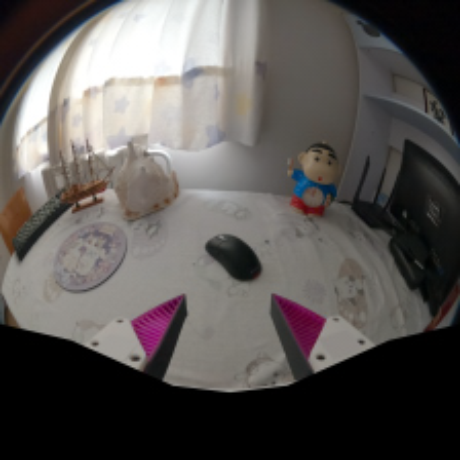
Operator: The small dark mouse — how wide is it in reality in cm? A rough figure will do. Number only.
Robot: 6
Operator: How far off is the small dark mouse from whoever took this picture in cm? A rough figure will do. Number only.
Robot: 34
Operator: Distance of the small dark mouse @ (233, 253) relative to the model ship @ (83, 189) in cm? A rough figure will do. Number only.
Robot: 50
